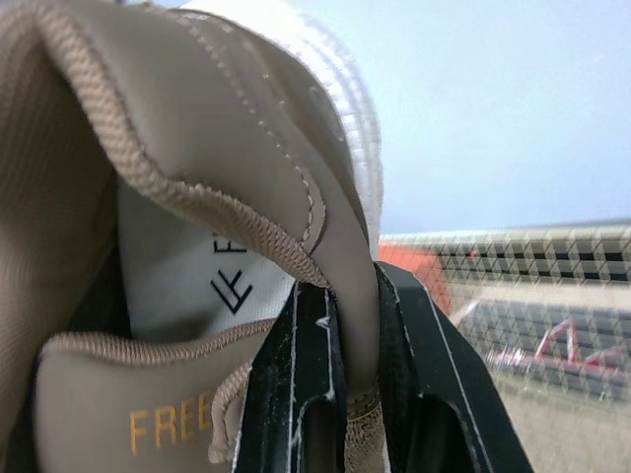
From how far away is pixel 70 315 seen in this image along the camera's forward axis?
0.093 m

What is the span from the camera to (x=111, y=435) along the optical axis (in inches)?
3.36

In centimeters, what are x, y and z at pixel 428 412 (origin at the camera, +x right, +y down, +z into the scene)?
(1.8, 2.7, 6.1)

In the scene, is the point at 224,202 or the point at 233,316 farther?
the point at 233,316

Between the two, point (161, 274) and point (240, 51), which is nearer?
point (240, 51)

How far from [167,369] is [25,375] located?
32 mm

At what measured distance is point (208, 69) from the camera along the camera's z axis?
6.7 centimetres

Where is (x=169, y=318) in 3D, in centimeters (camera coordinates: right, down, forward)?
(-4.1, 2.2, 11.1)

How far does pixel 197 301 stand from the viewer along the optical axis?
10.9 centimetres

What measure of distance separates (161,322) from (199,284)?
0.63 inches

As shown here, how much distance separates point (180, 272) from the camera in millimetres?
110

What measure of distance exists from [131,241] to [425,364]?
0.281ft

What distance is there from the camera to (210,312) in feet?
0.357

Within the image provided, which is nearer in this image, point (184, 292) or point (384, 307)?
point (384, 307)

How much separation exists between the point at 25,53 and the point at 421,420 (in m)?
0.081

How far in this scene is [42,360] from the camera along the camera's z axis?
0.086 meters

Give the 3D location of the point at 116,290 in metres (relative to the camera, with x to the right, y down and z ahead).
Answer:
(-0.055, 0.013, 0.108)

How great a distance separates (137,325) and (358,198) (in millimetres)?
73

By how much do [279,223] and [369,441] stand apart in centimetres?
5.4

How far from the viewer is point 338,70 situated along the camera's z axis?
0.109m

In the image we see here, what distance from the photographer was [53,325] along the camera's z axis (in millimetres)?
89
